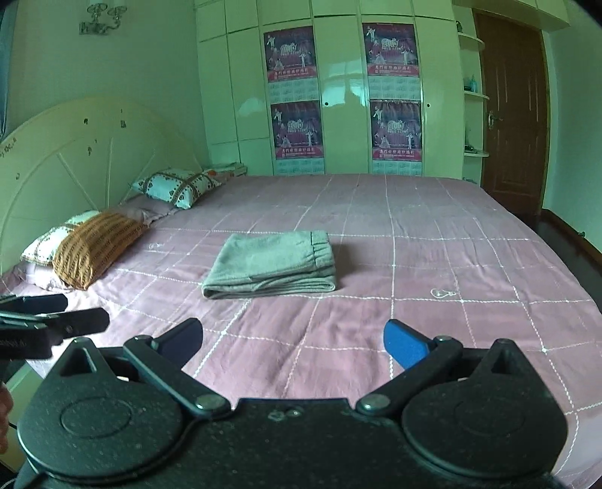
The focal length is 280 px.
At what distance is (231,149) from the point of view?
2.179 metres

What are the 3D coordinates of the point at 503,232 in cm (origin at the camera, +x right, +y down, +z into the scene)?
(63.7, -7.5, 67.7)

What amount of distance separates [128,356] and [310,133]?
2142mm

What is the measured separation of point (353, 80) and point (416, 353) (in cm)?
210.9

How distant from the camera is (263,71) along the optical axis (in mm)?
1797

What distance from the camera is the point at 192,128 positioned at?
75.92 inches

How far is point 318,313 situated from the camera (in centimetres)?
47.9

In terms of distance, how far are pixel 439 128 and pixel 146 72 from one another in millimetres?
2077

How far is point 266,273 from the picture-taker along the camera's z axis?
0.595 metres

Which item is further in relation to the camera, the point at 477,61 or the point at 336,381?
the point at 477,61

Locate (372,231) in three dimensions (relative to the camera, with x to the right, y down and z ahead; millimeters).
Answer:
(224, -75, 789)

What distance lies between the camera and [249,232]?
33.99 inches

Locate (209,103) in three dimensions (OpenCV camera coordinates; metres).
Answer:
(-0.714, -1.284, 2.001)

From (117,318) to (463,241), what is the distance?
2.915 feet

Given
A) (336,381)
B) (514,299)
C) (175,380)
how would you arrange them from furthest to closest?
(514,299), (336,381), (175,380)

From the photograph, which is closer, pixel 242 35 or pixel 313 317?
pixel 313 317

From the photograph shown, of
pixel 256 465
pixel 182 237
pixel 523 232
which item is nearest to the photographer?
pixel 256 465

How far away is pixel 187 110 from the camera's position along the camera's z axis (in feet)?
5.999

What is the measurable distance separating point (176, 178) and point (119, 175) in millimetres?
404

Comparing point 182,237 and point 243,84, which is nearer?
point 182,237

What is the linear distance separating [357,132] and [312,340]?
73.02 inches

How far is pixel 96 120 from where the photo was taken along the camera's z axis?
3.478 ft

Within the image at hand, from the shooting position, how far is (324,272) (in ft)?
1.917
